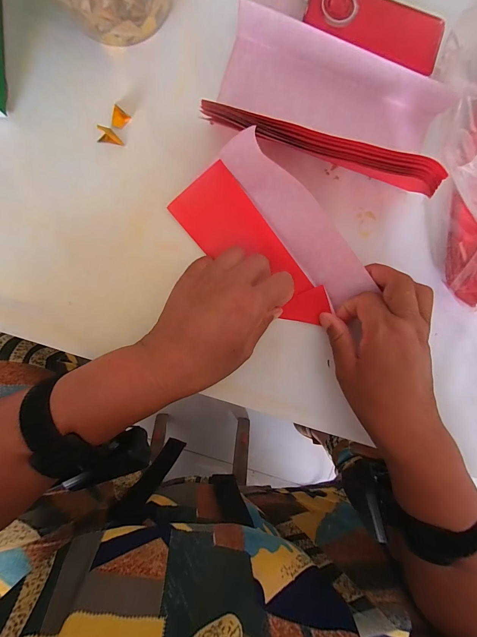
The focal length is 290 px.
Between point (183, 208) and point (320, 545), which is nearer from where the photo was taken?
point (183, 208)

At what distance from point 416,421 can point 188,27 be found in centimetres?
38.0

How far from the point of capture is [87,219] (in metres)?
0.262

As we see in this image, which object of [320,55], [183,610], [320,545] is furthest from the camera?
[320,545]

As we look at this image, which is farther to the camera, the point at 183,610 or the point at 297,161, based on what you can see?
the point at 297,161

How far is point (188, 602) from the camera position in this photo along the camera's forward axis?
0.215m

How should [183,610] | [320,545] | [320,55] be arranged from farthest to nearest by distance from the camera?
[320,545]
[320,55]
[183,610]

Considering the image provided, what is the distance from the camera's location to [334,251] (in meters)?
0.256

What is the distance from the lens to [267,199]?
25.0cm

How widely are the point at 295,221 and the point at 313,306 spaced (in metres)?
0.080

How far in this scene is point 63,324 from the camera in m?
0.267

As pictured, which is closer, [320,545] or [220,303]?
[220,303]

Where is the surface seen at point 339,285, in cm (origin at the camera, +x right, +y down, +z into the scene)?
(9.4, -3.1, 27.2)

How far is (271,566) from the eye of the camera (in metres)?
0.254

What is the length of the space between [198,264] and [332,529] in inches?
14.03

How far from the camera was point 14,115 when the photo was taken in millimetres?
251

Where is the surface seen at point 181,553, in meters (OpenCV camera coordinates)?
(-0.049, 0.202, 0.250)

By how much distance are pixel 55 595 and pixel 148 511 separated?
0.452 feet

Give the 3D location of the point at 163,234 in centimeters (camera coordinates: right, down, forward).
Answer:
(-6.9, -7.7, 26.7)

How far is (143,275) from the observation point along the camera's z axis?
0.887ft

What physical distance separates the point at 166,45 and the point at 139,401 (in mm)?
302

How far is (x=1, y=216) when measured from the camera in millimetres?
255

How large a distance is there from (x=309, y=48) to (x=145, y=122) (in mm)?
152
